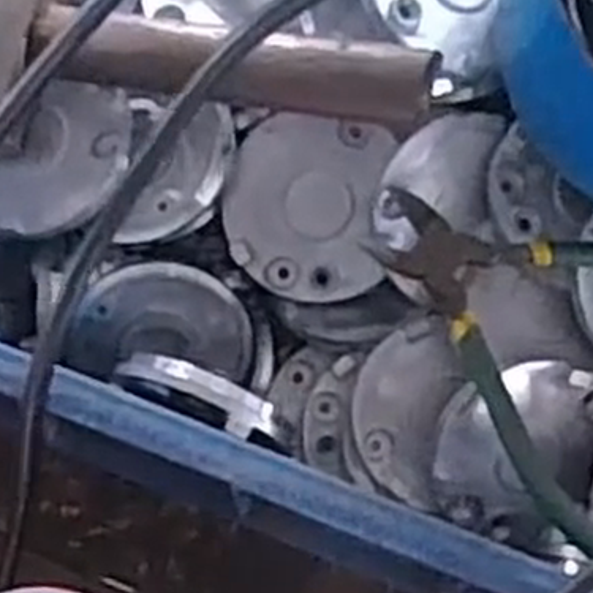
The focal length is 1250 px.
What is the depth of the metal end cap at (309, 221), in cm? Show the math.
Edge pixels: (308, 116), (308, 304)
Actual size ≈ 7.3 cm
Apparent size = 304 − 116 = 188 px
Distance = focal length × actual size ÷ apparent size = 1250 × 7.3 ÷ 188 = 48.5 cm
